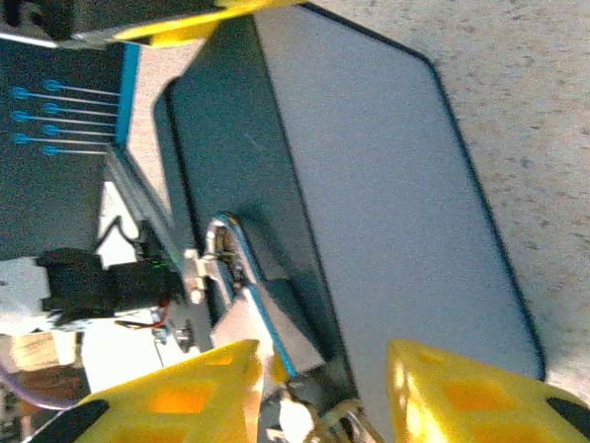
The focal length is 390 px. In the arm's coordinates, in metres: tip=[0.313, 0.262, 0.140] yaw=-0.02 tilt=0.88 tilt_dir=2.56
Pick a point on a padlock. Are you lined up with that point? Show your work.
Padlock: pixel (252, 319)
Spot straight below the gripper: (367, 340)
Error right in the picture ≈ -0.026 m
Error up in the picture ≈ 0.004 m
Picture right, in the arm's axes = (cos(yaw), sin(yaw)) = (cos(-0.02), sin(-0.02)) = (1.000, -0.020)
Picture up, in the arm's axes = (-sin(yaw), cos(yaw)) = (0.020, 1.000)
Move = error right * picture right + error up * picture up = -0.026 * (1.000, -0.020) + 0.004 * (0.020, 1.000) = (-0.026, 0.005) m
Target = tip + move = (0.313, 0.262) + (-0.026, 0.005) = (0.287, 0.267) m
Distance to move = sqrt((-0.026)^2 + 0.005^2) = 0.026 m
Lined up (within 0.02 m)? 0.026 >= 0.02, so no
